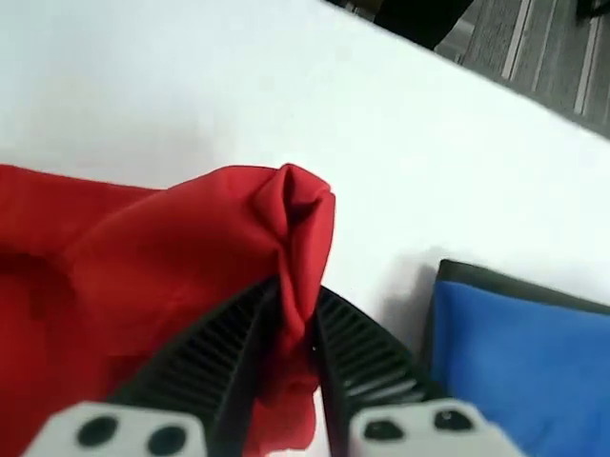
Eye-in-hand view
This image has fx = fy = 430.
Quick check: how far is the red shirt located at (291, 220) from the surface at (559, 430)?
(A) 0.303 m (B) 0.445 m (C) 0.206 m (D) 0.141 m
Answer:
(D) 0.141 m
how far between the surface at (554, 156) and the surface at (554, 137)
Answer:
0.014 m.
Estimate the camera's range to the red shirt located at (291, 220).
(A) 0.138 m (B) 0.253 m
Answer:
(A) 0.138 m
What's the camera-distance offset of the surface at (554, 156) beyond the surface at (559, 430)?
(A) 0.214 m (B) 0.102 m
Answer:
(B) 0.102 m
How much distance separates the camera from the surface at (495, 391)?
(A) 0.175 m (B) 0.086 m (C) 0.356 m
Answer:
(A) 0.175 m
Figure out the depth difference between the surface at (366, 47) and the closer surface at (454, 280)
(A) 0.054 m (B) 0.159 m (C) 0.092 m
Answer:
(A) 0.054 m
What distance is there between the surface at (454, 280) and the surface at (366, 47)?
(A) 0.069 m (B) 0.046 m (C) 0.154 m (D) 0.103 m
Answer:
(C) 0.154 m
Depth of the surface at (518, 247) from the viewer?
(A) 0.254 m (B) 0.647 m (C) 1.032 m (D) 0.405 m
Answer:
(A) 0.254 m
